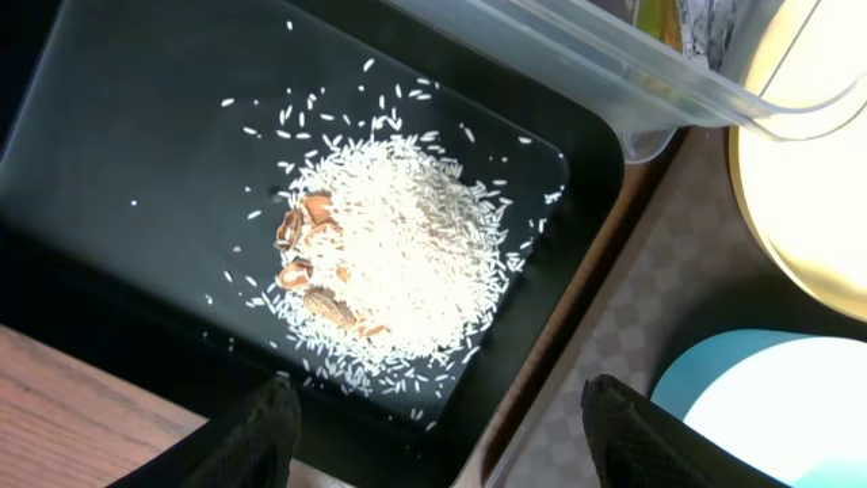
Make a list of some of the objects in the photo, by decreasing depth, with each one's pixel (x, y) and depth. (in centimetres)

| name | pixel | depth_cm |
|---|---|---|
| light blue cup | [790, 407] | 22.3 |
| gray checkered placemat | [692, 239] | 21.9 |
| brown nut shell | [295, 275] | 21.6 |
| brown nut shell | [289, 233] | 21.4 |
| yellow bowl | [805, 202] | 21.4 |
| brown nut shell | [320, 302] | 21.1 |
| white rice pile | [416, 258] | 21.1 |
| black tray | [138, 172] | 21.1 |
| brown nut shell | [317, 206] | 21.1 |
| clear plastic container | [634, 82] | 13.3 |

